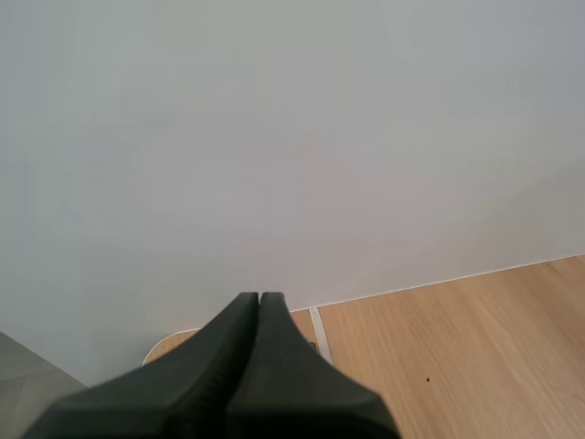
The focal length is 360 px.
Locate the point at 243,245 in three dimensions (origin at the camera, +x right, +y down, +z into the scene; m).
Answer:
(-0.053, 0.027, 0.345)

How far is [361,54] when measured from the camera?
0.221 metres

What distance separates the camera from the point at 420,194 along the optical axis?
34.1 cm

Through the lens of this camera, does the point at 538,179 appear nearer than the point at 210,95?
No

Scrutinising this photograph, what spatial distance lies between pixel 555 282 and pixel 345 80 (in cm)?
43.0

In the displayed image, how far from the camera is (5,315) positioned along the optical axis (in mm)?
355

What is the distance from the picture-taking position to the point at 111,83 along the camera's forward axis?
0.205 meters

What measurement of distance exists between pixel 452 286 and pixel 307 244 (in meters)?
0.236

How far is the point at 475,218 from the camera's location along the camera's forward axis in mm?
390

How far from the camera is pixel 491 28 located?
0.226 meters

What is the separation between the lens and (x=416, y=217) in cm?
36.6

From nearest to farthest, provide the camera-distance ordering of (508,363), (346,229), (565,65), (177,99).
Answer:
(177,99) < (565,65) < (346,229) < (508,363)

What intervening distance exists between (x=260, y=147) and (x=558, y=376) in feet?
1.337

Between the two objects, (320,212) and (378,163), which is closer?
(378,163)

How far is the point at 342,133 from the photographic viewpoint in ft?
0.874

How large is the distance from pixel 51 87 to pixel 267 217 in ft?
0.594

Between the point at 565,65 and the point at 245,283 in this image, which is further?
the point at 245,283

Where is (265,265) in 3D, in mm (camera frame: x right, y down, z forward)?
(-35, 51, 377)

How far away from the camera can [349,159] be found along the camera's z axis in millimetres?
289

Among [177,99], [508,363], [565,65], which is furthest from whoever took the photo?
[508,363]

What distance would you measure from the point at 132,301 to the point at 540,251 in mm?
518

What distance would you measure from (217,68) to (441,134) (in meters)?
0.184

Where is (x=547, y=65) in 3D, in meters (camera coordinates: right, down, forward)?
(0.183, -0.112, 0.259)
